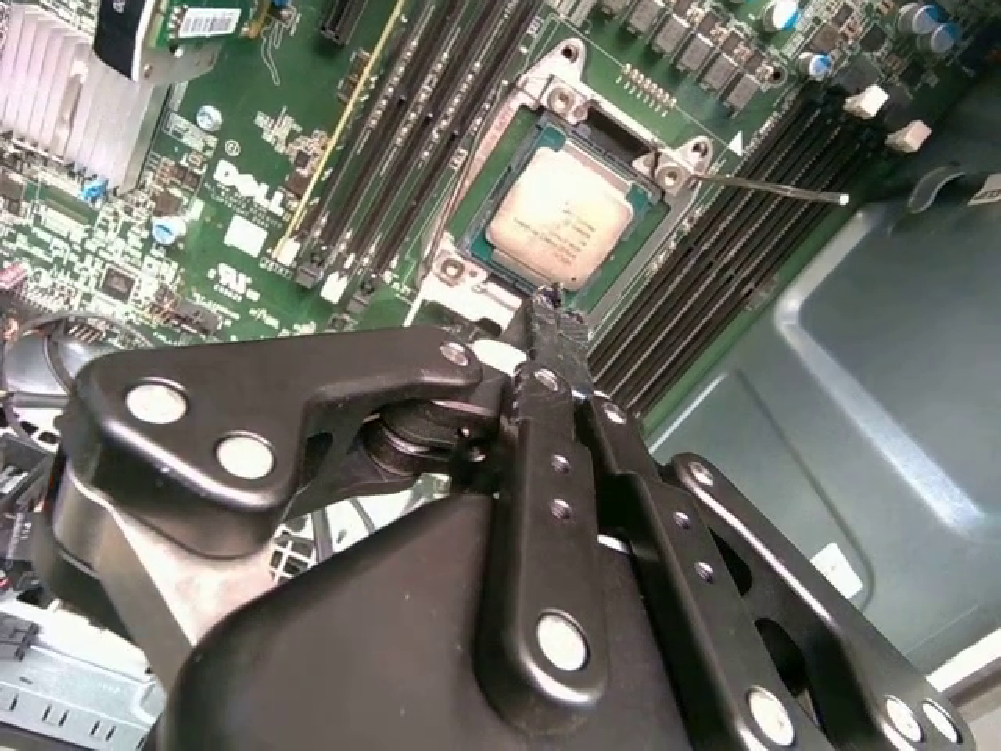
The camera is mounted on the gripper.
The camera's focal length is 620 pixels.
**Question:** Roughly where is the finned heatsink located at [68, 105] relative to the camera, in inches? Use x right, y down, z forward for the axes and give x, y, z.
**Answer:** (-5.5, -3.4, 7.9)

**Question:** In the camera's frame, with x right, y down, z forward, what is the (x, y, z) position of the chip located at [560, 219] in inches?
**Answer:** (0.9, -2.1, 8.6)

